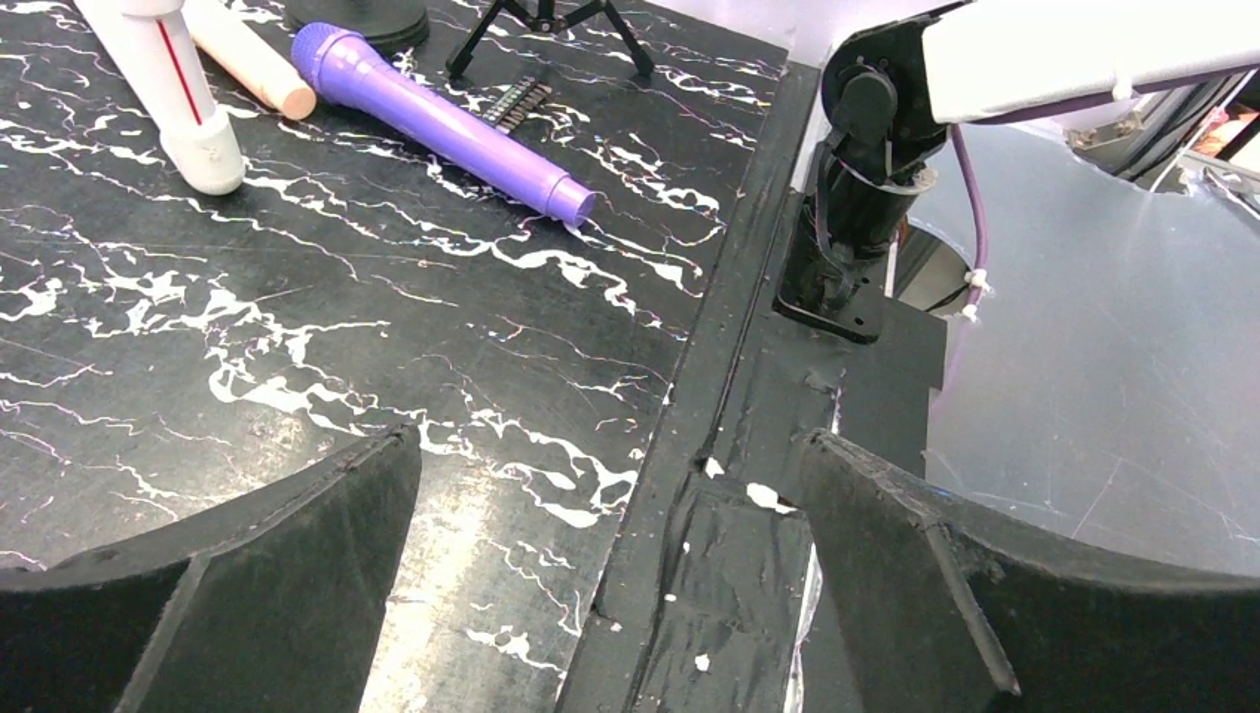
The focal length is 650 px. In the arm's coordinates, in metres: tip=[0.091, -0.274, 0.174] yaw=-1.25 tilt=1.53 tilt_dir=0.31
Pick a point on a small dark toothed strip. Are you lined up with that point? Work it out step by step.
Small dark toothed strip: pixel (526, 92)
Where the gripper would land if lowered straight down: (546, 628)
Gap right in the picture ~ -0.042 m
Gap up in the picture ~ 0.389 m
Picture right, in the arm's axes = (cos(yaw), sin(yaw)) = (cos(-1.25), sin(-1.25)) = (0.315, -0.949)
Picture up, in the arm's axes = (-sin(yaw), cos(yaw)) = (0.949, 0.315)
Move = gap right * picture right + gap up * picture up = -0.042 * (0.315, -0.949) + 0.389 * (0.949, 0.315) = (0.356, 0.162) m
New position = tip + move = (0.091, -0.274) + (0.356, 0.162) = (0.447, -0.112) m
Distance to move = sqrt(0.356**2 + 0.162**2) = 0.391 m
Lined up (within 0.02 m)? 0.391 >= 0.02, so no
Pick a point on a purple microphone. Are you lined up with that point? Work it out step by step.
Purple microphone: pixel (339, 63)
Where the gripper would land if lowered straight down: (546, 628)
Gap right in the picture ~ -0.164 m
Gap up in the picture ~ 0.338 m
Picture right, in the arm's axes = (cos(yaw), sin(yaw)) = (cos(-1.25), sin(-1.25)) = (0.315, -0.949)
Picture up, in the arm's axes = (-sin(yaw), cos(yaw)) = (0.949, 0.315)
Move = gap right * picture right + gap up * picture up = -0.164 * (0.315, -0.949) + 0.338 * (0.949, 0.315) = (0.269, 0.262) m
New position = tip + move = (0.091, -0.274) + (0.269, 0.262) = (0.360, -0.012) m
Distance to move = sqrt(0.269**2 + 0.262**2) = 0.376 m
Lined up (within 0.02 m)? 0.376 >= 0.02, so no
